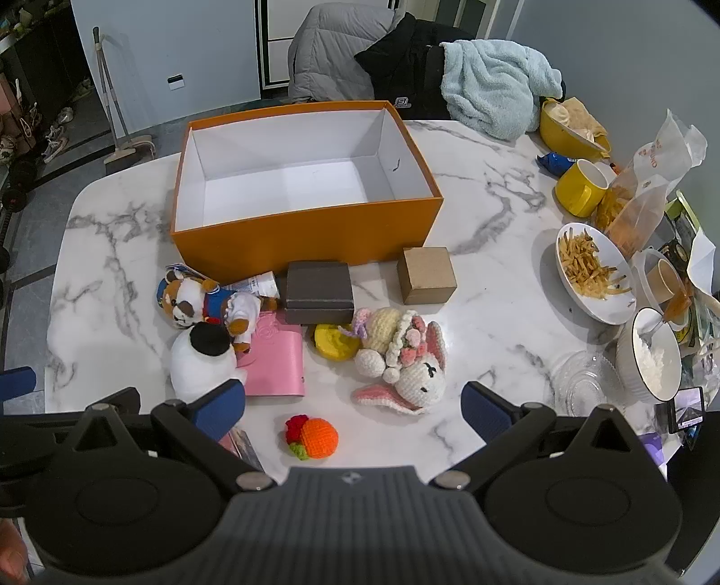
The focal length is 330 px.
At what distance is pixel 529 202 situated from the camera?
0.50 m

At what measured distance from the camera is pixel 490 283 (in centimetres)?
42.9

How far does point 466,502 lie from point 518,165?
659 millimetres

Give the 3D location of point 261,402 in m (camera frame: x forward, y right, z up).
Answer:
(0.356, -0.098, -0.109)

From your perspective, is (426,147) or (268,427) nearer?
(268,427)

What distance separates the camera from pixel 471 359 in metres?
0.39

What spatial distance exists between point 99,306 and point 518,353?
0.57 metres

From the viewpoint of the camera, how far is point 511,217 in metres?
0.48

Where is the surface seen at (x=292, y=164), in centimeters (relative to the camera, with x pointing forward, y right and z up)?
(48.6, -8.8, 21.7)

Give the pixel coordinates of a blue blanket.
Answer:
(495, 92)

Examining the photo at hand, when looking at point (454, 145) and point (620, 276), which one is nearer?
point (620, 276)

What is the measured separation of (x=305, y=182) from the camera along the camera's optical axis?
468 millimetres

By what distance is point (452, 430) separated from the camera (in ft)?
1.12

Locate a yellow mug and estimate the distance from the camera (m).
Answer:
(580,187), 0.454 m

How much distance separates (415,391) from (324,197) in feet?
0.95

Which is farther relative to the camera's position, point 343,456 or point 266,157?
point 266,157

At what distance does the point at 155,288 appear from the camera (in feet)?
1.26

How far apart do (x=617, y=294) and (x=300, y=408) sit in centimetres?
50.5

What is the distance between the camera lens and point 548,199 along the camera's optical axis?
19.96 inches
